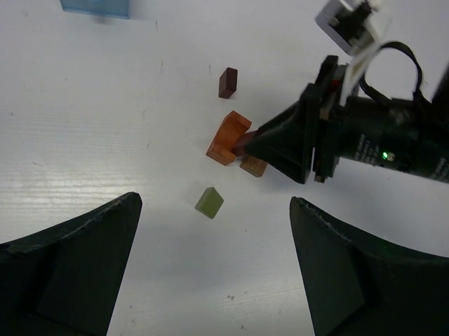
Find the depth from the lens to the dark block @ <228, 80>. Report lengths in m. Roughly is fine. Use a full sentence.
The z-distance from the camera to the dark block @ <228, 80> is 0.35 m.
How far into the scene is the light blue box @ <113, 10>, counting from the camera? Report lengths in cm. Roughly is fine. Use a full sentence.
In this image, the depth of the light blue box @ <113, 10> is roughly 32 cm.
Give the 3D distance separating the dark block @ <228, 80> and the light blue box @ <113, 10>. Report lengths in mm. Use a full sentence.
A string stretched from the dark block @ <228, 80> to the light blue box @ <113, 10> would measure 158 mm.
